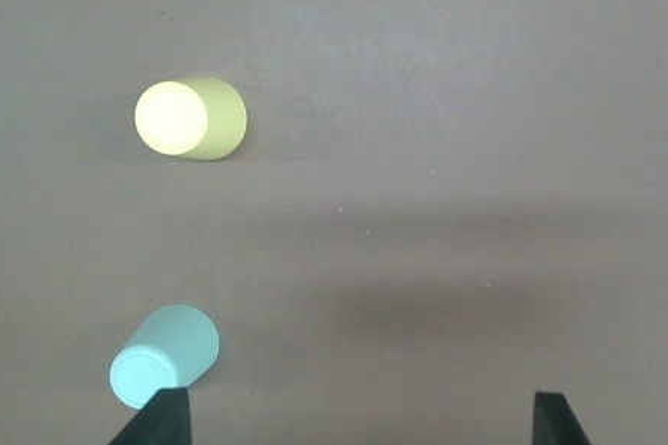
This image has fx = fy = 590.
1. Hey, how wide's the light blue cup near column 172, row 347? Give it in mm.
65 mm
2. What's the span of the light blue cup near column 172, row 347 along its longest direction? Give it in mm.
98 mm
